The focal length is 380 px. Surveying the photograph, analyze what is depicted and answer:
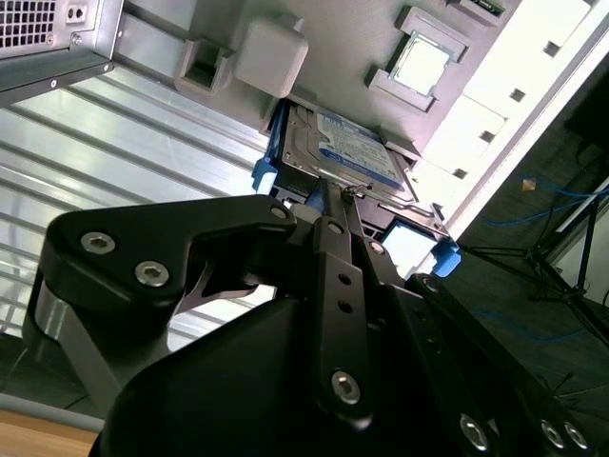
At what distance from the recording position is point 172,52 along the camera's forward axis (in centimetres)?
30.0

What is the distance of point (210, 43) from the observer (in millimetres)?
282

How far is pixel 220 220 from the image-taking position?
99mm

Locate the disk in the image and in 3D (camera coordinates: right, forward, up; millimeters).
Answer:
(354, 153), at (33, 240, 46)

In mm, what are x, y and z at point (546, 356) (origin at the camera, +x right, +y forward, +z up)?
(1043, 1597, -558)

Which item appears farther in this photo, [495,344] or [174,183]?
[174,183]

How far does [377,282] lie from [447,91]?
0.251 m

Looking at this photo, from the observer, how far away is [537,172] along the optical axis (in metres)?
1.193

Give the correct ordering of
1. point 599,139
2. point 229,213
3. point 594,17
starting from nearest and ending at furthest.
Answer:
point 229,213
point 594,17
point 599,139

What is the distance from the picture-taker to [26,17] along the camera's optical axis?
0.207 metres

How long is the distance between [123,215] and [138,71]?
27.3 centimetres

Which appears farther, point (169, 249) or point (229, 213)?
point (229, 213)

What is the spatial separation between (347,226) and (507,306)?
153.5 cm

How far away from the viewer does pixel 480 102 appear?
1.043 ft

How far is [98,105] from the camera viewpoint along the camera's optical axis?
322 millimetres

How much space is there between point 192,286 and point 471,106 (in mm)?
305

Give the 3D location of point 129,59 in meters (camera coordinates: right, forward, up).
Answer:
(-0.141, 0.303, 0.135)

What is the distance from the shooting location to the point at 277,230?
109mm
